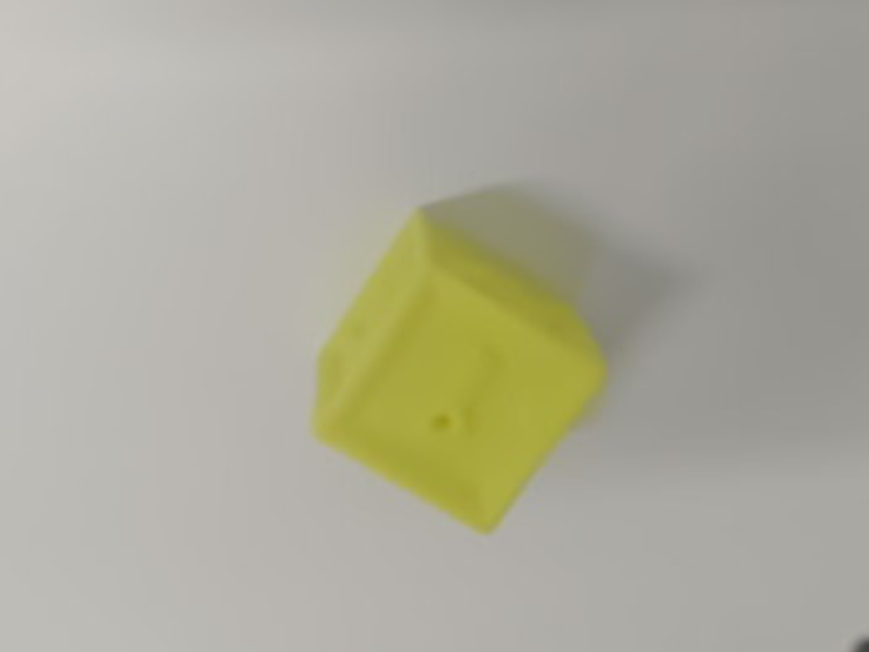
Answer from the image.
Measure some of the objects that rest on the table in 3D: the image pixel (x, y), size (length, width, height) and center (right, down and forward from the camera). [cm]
yellow cube: [453, 374], [5.7, 5.5, 5.6], [0.4, 0.7, 33.0] cm

